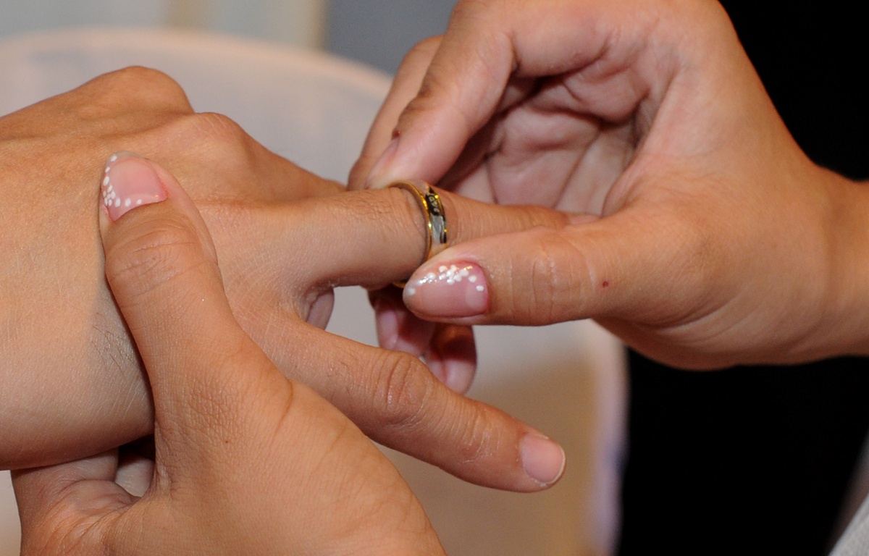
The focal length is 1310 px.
What distance separates the gold ring at (430,217) from the camera? Reply in plain English. Roughly 290 millimetres from the viewpoint.
